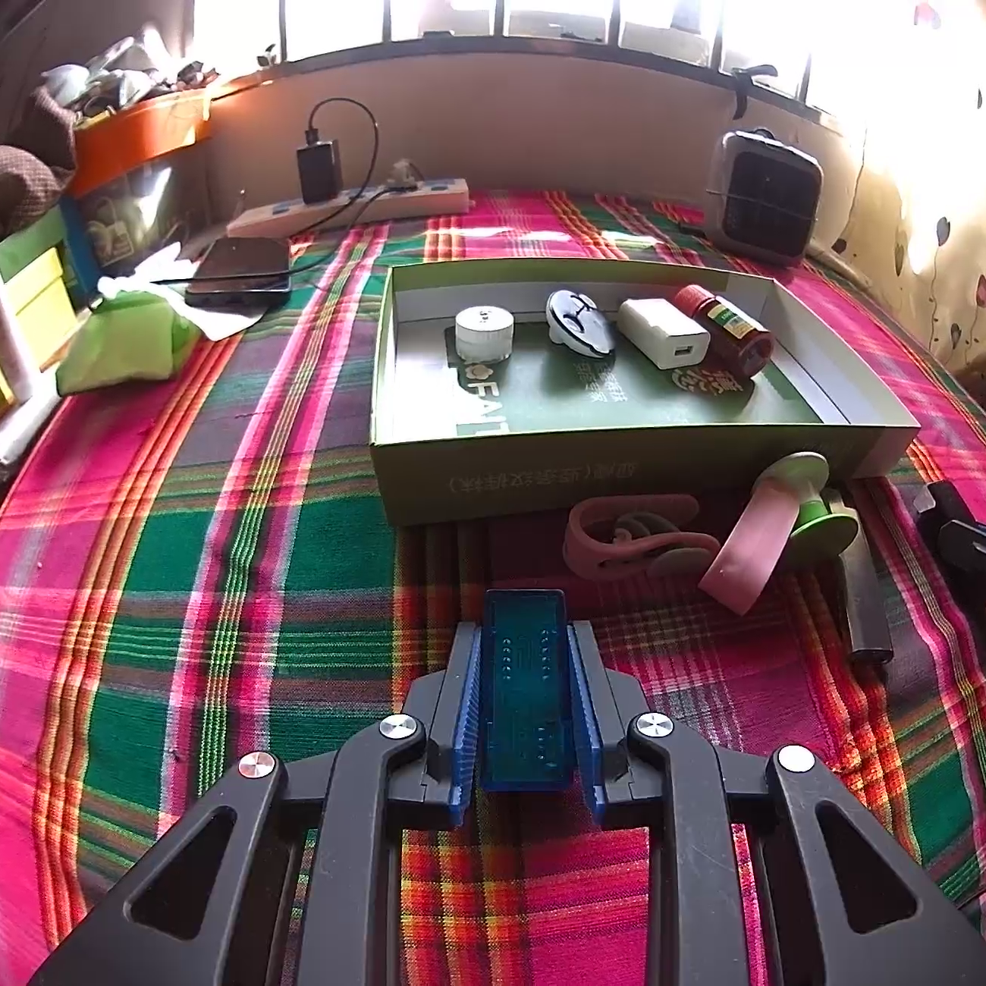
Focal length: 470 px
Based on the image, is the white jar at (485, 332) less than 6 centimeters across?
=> yes
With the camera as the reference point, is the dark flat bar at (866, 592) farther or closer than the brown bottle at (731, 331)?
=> closer
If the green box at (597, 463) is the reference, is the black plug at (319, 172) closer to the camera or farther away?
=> farther
